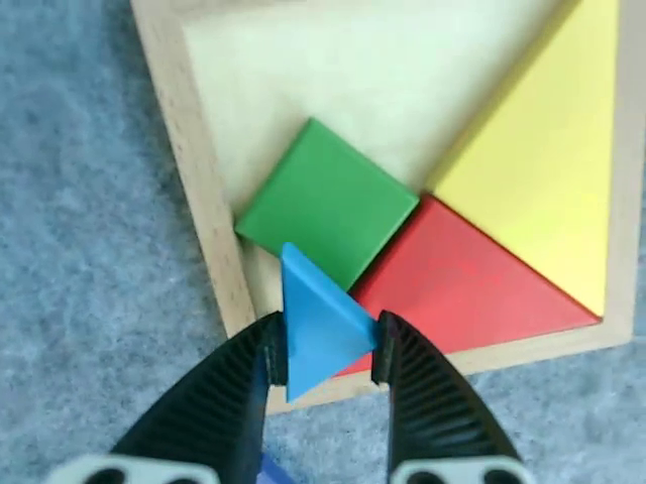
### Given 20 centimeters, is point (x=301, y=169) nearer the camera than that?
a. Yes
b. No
a

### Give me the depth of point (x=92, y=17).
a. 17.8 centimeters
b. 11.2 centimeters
b

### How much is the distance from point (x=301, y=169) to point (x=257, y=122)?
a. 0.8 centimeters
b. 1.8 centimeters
b

